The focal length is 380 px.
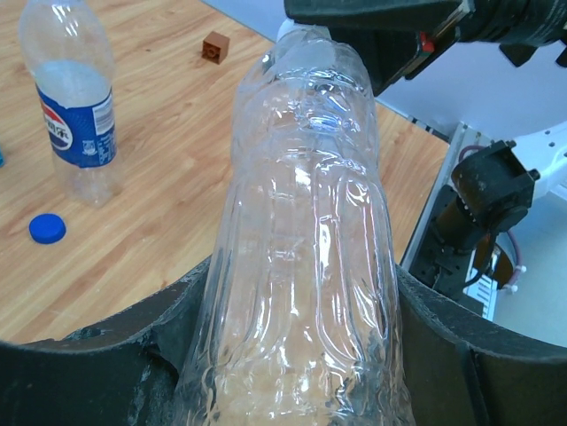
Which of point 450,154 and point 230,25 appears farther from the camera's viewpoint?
point 230,25

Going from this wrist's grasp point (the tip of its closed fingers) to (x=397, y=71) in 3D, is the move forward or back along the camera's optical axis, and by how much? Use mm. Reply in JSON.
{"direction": "forward", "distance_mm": 80}

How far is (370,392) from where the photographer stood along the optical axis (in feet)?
0.280

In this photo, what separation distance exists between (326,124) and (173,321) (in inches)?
3.45

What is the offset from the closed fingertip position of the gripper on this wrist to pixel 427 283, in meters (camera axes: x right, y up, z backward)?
(0.173, -0.069, -0.317)

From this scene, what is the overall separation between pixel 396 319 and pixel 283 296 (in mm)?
32

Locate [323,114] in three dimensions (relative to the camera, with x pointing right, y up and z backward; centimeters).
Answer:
(1.5, 3.7, -14.4)

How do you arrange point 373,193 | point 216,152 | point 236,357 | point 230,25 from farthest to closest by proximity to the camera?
point 230,25
point 216,152
point 373,193
point 236,357

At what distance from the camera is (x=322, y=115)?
0.468 ft

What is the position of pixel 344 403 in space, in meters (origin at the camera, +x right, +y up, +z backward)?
(0.013, -0.042, -0.083)

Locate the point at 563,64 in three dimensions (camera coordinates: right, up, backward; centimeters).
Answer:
(20.3, 10.8, -26.5)

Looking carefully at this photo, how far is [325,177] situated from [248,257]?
0.115 feet

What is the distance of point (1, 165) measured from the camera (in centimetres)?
42.7

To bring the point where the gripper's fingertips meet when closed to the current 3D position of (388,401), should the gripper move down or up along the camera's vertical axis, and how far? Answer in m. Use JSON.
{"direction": "down", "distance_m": 0.025}

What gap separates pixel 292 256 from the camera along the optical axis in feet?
0.335

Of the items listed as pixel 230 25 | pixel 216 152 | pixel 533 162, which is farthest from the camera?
pixel 230 25

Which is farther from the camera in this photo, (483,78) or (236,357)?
(483,78)

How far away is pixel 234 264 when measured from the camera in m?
0.104

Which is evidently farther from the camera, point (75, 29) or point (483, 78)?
point (483, 78)

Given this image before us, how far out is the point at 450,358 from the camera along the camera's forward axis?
0.227ft

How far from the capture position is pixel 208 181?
19.12 inches

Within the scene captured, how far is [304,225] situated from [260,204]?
0.015 m

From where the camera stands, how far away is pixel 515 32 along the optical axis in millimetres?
233

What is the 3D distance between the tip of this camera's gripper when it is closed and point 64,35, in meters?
0.255

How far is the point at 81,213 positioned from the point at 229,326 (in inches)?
15.05

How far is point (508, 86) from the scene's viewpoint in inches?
25.80

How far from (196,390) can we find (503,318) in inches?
19.45
